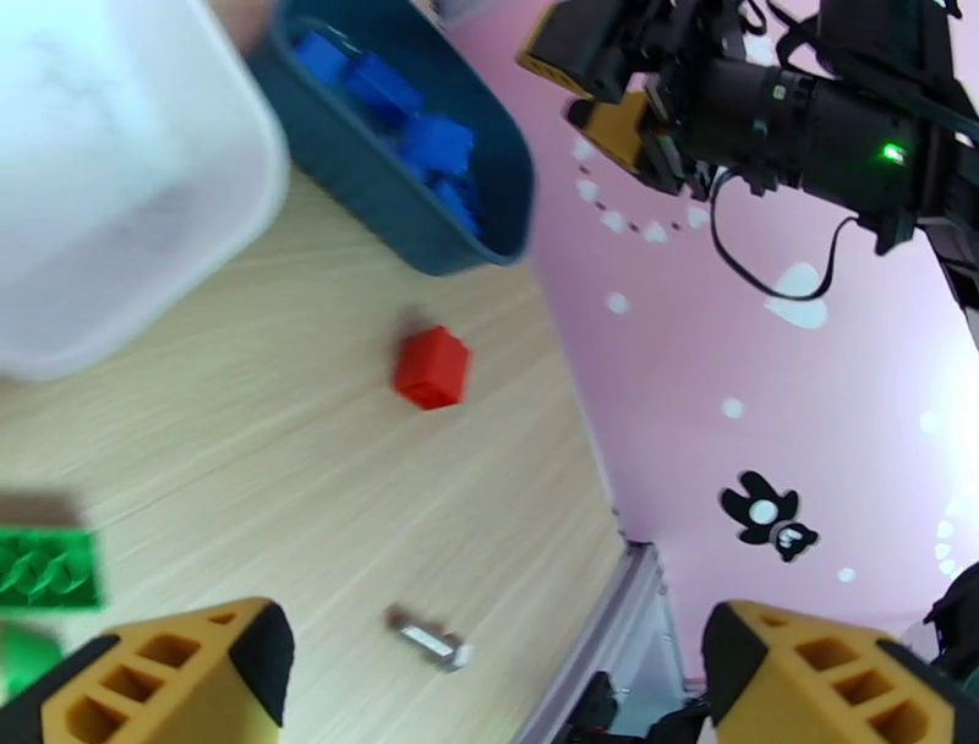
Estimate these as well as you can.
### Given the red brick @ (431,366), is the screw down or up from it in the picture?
down

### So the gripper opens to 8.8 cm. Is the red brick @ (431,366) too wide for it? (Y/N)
N.

